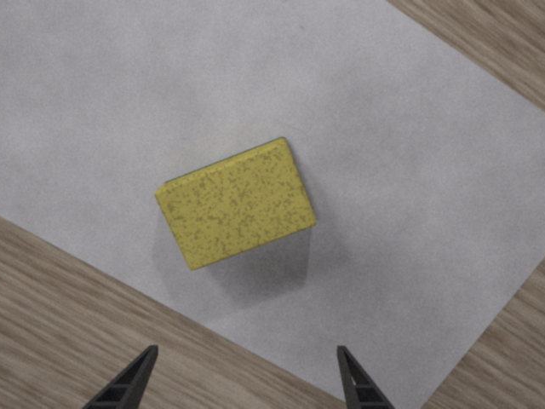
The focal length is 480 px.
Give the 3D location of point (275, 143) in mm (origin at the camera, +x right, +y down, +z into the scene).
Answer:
(2, -43, 342)

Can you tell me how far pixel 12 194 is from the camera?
0.382 m

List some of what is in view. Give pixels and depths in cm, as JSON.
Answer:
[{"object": "sponge", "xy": [236, 204], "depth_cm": 34.8}]

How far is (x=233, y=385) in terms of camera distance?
427 mm

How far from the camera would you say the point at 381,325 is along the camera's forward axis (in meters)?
0.408

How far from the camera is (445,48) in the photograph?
1.137 ft

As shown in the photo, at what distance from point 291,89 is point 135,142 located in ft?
0.409

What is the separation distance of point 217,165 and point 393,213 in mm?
144

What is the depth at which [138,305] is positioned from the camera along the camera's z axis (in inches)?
16.03

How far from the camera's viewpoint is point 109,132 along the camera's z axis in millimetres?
367

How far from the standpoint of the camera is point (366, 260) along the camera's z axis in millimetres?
392

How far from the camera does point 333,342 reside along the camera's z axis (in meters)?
0.413

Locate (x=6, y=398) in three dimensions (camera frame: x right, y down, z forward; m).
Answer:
(-0.236, 0.172, 0.434)

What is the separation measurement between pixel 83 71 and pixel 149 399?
0.283 meters

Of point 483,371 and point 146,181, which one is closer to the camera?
point 146,181

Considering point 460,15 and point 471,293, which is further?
point 471,293

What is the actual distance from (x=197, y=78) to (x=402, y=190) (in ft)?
0.583
